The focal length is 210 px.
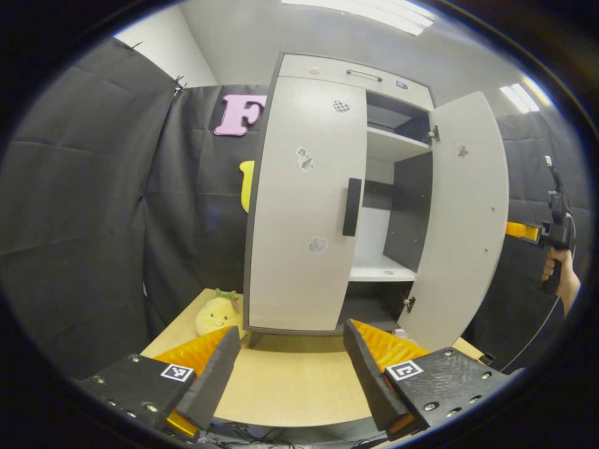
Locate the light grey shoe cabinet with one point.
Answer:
[329, 72]

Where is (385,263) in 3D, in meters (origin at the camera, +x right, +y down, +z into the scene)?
(0.294, 0.150, 0.632)

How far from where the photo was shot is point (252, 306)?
18.70 inches

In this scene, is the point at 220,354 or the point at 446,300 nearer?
the point at 220,354

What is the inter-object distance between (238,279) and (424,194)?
90.3cm

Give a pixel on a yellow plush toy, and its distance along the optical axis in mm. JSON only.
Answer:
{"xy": [218, 312], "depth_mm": 540}

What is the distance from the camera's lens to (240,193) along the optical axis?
88.6 centimetres

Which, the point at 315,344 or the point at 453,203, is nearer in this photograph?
the point at 453,203

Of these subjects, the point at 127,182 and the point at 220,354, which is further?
the point at 127,182

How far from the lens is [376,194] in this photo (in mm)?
695

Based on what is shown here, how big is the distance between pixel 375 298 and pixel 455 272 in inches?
15.24

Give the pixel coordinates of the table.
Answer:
(291, 387)

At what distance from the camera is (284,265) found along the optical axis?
46.2cm

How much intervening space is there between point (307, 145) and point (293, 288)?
0.388 metres

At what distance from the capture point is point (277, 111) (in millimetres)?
412

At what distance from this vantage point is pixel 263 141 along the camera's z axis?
1.374ft

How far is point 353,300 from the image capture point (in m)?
0.664

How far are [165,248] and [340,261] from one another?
32.85 inches

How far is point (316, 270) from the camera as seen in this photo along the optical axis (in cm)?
47.2

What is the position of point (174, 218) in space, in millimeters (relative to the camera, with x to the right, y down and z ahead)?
(-595, -36, 824)
